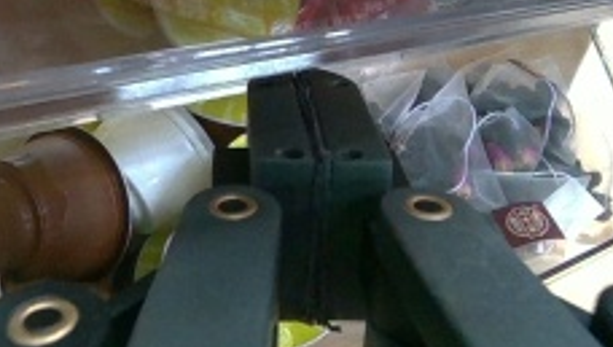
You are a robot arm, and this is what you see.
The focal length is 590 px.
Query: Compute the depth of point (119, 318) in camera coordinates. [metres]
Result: 0.06 m.
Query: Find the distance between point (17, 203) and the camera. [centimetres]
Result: 16 cm.
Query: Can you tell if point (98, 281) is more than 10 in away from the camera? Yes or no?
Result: No.
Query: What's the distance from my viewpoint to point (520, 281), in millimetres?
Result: 68 mm.
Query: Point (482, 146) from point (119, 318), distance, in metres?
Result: 0.19 m.
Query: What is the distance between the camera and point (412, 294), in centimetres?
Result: 7 cm.
